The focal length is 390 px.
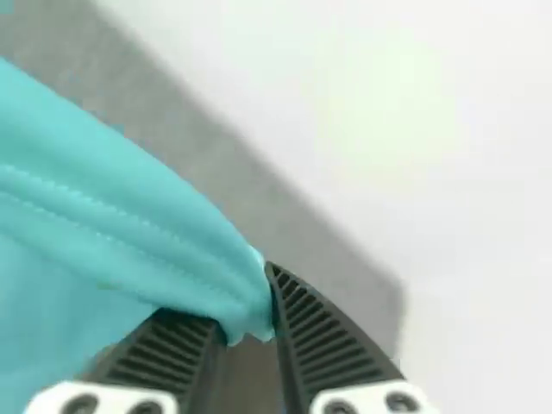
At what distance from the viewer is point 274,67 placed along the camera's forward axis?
44.3 centimetres

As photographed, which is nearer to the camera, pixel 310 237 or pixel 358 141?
pixel 358 141

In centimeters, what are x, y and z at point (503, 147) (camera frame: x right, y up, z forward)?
(24.1, 6.7, 43.0)

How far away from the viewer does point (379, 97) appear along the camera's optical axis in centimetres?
43.0

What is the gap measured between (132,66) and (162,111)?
6.0 cm

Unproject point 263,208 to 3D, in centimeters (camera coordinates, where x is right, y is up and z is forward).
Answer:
(-2.8, -0.1, 52.9)

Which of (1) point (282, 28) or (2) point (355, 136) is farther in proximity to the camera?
(2) point (355, 136)

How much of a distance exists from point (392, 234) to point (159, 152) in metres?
0.343

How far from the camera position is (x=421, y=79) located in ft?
1.324

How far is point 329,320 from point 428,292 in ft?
1.849

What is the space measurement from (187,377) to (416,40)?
0.388m

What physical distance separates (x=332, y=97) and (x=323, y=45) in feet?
0.198

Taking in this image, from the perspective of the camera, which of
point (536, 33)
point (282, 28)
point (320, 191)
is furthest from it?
point (320, 191)

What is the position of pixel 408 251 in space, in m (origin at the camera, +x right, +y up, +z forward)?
(0.187, -0.066, 0.587)

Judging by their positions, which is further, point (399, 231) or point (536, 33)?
point (399, 231)

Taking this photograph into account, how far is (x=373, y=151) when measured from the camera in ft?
1.572

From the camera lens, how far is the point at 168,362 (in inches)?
3.40

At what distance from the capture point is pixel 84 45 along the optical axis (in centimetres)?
41.7

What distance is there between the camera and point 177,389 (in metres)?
0.080

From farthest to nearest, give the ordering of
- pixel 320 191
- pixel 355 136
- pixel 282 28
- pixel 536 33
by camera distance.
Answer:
pixel 320 191, pixel 355 136, pixel 282 28, pixel 536 33

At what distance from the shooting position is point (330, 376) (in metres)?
0.084

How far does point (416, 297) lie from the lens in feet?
2.049

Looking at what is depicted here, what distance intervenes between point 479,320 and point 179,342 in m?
0.572
